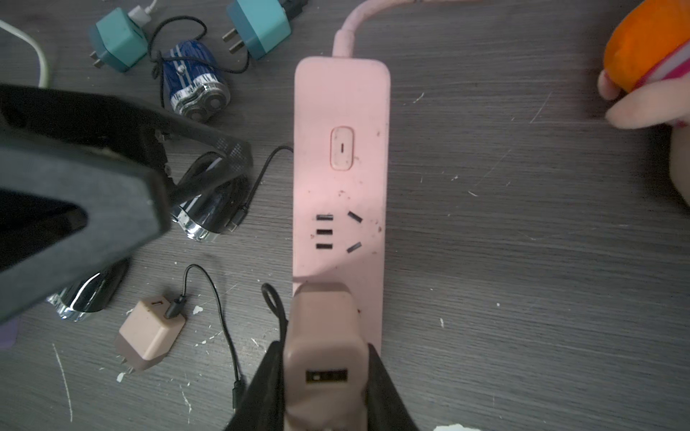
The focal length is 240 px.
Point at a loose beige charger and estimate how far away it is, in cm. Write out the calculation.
Position in the image: (150, 332)
Endpoints: (127, 317), (170, 348)
Apparent size = √((170 - 127)² + (348 - 317)²) = 53 px
Real size ≈ 4.6 cm
Distance from the camera = focal length · real size / apparent size = 240 · 4.6 / 53 = 20.8 cm
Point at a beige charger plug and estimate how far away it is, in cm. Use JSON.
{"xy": [321, 317], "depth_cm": 8.0}
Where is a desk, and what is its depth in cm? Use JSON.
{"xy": [523, 243], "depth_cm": 18.1}
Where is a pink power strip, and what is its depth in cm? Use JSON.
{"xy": [341, 186], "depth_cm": 10.5}
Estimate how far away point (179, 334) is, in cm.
23.5
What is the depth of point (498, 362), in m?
0.18
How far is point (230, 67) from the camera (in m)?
0.26
